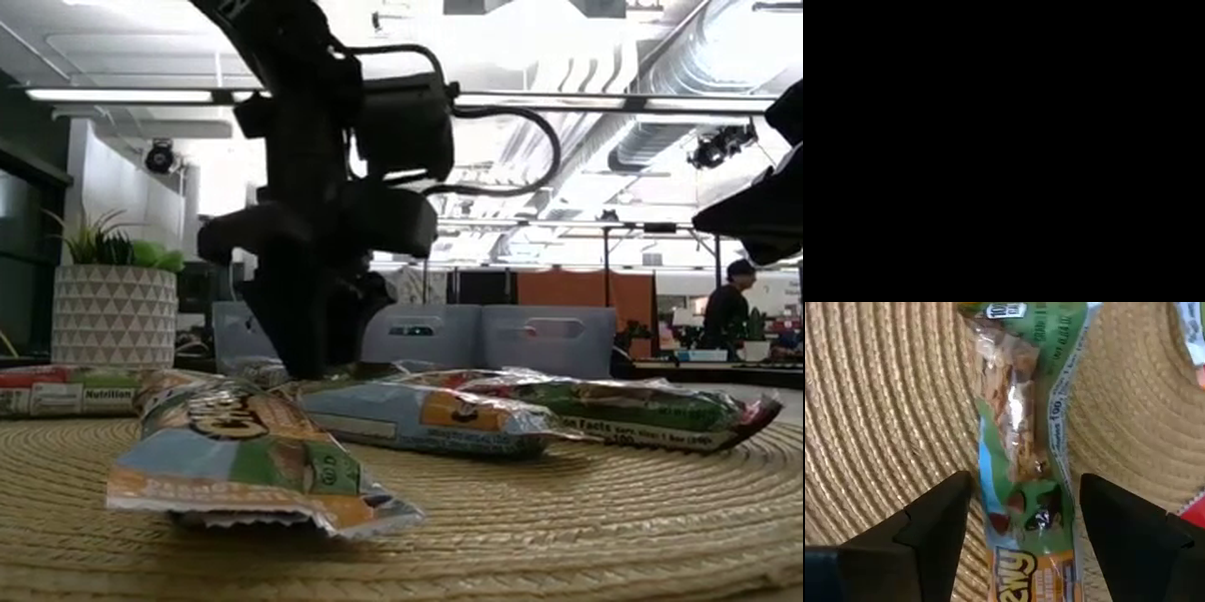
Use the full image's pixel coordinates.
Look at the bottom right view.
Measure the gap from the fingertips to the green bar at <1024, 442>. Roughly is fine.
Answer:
1 inch
